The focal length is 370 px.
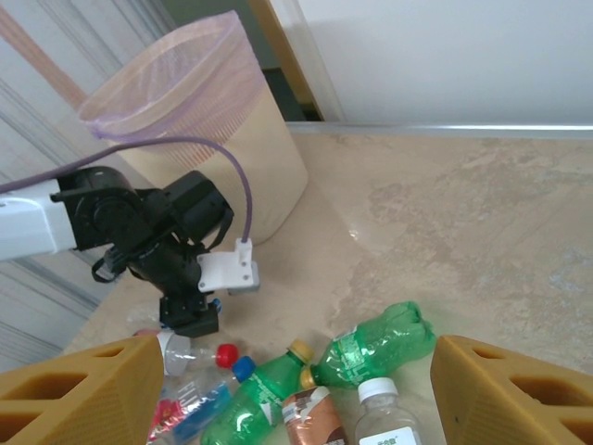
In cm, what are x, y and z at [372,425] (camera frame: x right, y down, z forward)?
(7.7, 20.1, 35.5)

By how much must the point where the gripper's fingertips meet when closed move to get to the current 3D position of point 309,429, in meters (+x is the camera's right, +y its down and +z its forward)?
(0.014, 0.174, 0.266)

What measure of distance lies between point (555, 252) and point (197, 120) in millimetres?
463

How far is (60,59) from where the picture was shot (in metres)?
0.680

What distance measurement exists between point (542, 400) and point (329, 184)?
1.990 feet

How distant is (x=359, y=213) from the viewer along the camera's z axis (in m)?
0.591

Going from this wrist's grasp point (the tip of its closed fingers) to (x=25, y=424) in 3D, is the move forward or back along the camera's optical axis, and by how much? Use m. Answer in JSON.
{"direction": "back", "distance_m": 0.036}

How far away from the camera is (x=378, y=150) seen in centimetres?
66.7

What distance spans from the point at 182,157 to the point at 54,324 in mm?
520

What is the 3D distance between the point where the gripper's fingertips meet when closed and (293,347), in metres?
0.370

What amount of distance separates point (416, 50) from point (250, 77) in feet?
1.014

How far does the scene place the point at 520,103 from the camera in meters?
0.606

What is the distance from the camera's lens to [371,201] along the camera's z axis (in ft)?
1.959

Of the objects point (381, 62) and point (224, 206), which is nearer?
point (224, 206)

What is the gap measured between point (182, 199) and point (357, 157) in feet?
1.263

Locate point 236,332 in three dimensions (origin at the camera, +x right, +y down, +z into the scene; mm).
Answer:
(-87, 169, 549)

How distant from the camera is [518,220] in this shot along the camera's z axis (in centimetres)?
46.6

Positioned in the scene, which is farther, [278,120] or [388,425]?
[278,120]

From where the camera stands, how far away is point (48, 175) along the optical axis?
0.340 m

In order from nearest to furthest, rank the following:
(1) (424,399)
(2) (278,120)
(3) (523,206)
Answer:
(1) (424,399) < (3) (523,206) < (2) (278,120)

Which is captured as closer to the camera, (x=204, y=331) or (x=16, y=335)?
(x=204, y=331)

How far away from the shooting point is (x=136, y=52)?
0.782 metres

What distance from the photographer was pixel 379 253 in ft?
1.729

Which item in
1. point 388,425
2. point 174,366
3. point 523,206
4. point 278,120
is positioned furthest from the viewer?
point 278,120

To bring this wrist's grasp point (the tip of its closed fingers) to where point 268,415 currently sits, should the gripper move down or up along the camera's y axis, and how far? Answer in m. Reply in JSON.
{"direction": "down", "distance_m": 0.183}

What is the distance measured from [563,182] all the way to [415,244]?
0.667 feet

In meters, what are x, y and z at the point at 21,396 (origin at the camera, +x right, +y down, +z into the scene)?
(-0.050, 0.032, 0.066)
